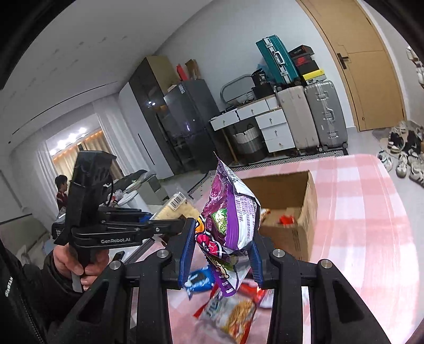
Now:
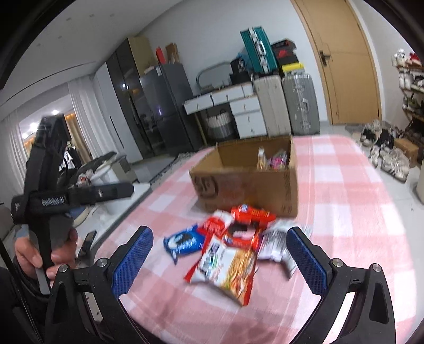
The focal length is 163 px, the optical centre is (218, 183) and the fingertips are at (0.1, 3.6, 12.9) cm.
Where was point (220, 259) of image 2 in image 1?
[224, 306]
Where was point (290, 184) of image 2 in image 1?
[298, 238]
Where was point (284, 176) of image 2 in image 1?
[293, 231]
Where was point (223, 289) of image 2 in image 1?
[223, 331]
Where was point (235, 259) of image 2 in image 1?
[235, 309]
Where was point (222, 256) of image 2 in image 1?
[226, 304]
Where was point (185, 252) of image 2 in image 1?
[199, 291]
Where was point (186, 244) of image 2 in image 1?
[200, 283]
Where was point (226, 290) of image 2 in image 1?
[226, 332]
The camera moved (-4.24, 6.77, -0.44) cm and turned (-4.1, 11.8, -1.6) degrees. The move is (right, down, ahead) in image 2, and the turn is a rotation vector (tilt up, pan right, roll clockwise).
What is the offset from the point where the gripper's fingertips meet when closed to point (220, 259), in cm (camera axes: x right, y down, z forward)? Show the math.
Same point in image 1: (224, 306)
Lens distortion: noticeable, but triangulation still works here
With the camera's turn undone = (224, 306) rotated by (4.1, -11.8, 1.6) degrees = (187, 290)
Shift in x = 187 - 220 = -33 px
Pixels from centre = 187 - 218 = -31 px
Depth = (focal length * move right - pixels from centre * move ahead) / shift = (163 * (-4.24) - (-31) * (-0.44)) / (-33) = (-691.12 - 13.64) / (-33) = -704.76 / (-33) = 21.4 cm
Right of the camera ~ 0.3 cm
Down from the camera ~ 10.7 cm
From the fingertips = (right, down, depth) - fingertips = (0.3, 10.7, 21.4) - (0.1, 3.6, 12.9) = (0.2, 7.1, 8.5) cm
Between the fingers? no
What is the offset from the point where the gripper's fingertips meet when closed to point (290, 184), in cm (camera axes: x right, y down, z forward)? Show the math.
Same point in image 1: (298, 238)
Lens distortion: too large to triangulate
Estimated depth ~ 25.0 cm
Right of the camera ~ 11.7 cm
Down from the camera ~ 0.1 cm
From the fingertips = (right, down, depth) - fingertips = (11.7, 0.1, 25.0) - (0.1, 3.6, 12.9) = (11.6, -3.5, 12.1) cm
Between the fingers? no
